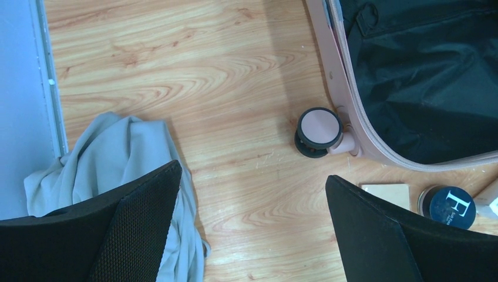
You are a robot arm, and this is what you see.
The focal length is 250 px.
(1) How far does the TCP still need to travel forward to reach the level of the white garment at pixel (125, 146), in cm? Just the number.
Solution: 10.8
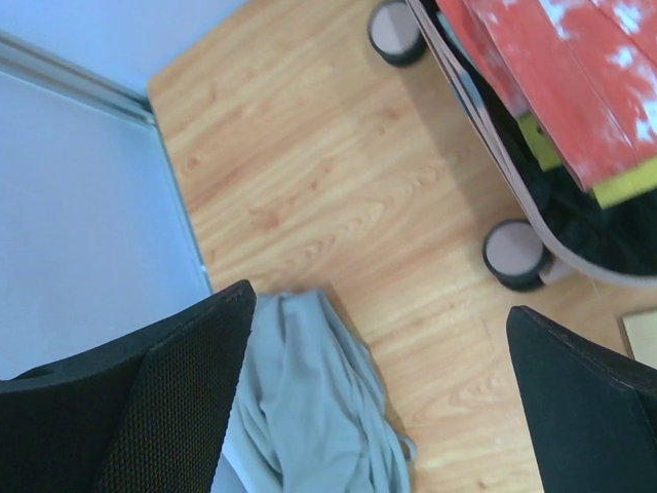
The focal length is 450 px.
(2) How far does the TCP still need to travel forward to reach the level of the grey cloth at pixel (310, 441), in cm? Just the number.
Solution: 4.6
